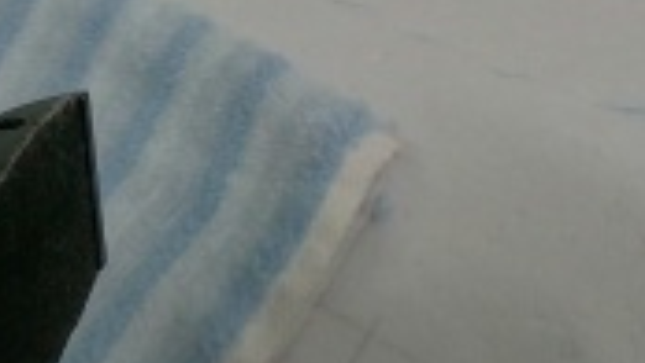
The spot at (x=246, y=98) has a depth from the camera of 0.16 m.
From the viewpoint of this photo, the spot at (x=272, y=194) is 0.15 m away.
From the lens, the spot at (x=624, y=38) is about 0.16 m away.
